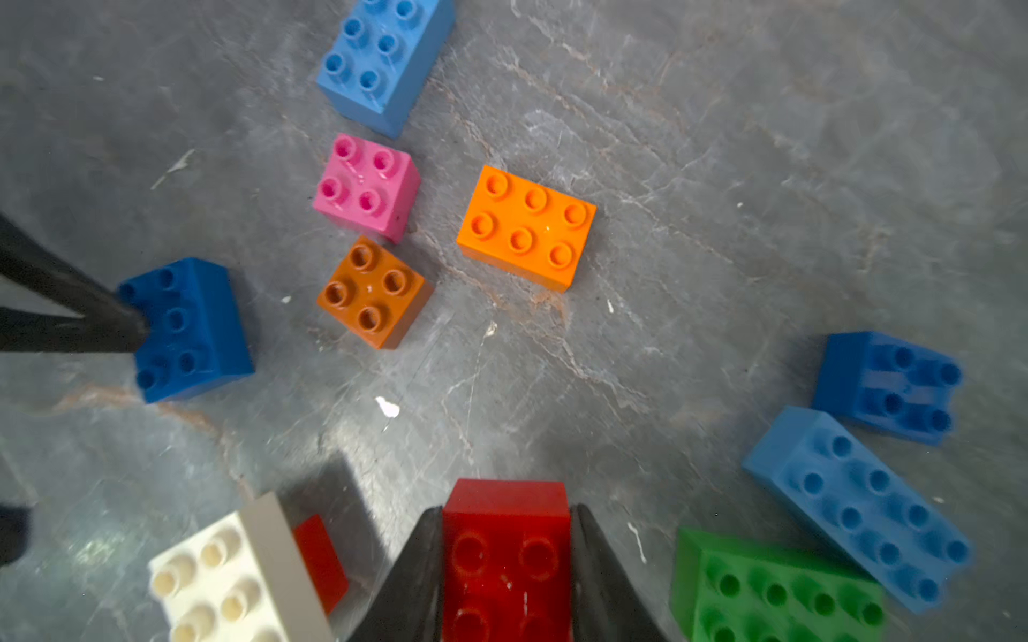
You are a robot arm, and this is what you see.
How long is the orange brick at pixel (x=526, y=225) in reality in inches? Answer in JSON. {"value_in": 1.9}
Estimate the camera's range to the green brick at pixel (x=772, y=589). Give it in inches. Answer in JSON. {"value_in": 5.0}
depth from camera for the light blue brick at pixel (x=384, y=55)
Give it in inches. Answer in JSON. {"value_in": 5.7}
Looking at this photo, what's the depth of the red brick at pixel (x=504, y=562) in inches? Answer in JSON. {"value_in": 3.4}
